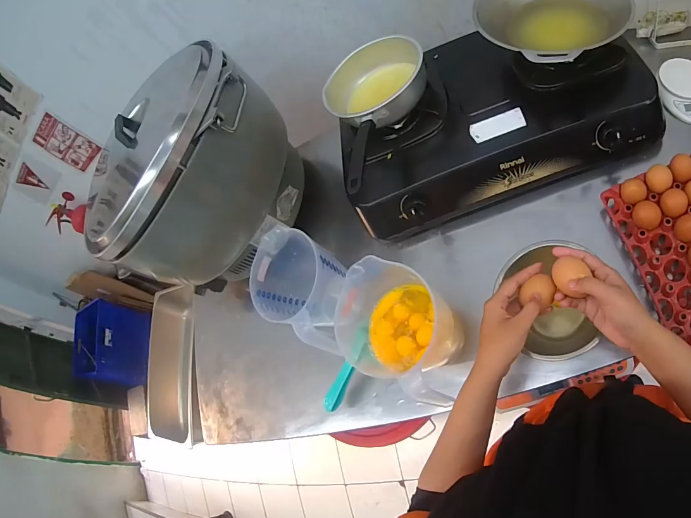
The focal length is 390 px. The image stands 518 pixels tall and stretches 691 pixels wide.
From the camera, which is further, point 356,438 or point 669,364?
point 356,438

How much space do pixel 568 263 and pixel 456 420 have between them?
0.235m

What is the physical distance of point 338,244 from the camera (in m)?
0.983

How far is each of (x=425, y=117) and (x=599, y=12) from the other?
386 millimetres

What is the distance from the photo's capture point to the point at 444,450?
1.377 feet

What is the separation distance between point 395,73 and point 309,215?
15.65 inches

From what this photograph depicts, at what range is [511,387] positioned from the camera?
23.73 inches

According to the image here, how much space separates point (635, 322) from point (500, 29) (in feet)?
1.765

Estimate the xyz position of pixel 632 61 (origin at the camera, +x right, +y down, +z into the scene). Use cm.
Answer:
(45.9, -35.4, 46.6)

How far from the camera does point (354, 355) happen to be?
62.9cm

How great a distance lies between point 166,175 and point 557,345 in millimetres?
648

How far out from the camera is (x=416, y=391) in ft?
1.538

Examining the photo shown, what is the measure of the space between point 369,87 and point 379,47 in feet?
0.394

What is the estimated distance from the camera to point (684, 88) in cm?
46.2

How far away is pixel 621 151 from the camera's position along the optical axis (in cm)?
50.2

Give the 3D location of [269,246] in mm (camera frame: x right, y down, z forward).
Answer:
(-137, -22, 680)

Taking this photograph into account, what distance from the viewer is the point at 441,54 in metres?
0.696

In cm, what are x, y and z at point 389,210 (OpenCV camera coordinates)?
(7.6, -8.5, 67.8)

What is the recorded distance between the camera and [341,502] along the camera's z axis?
61.29 inches
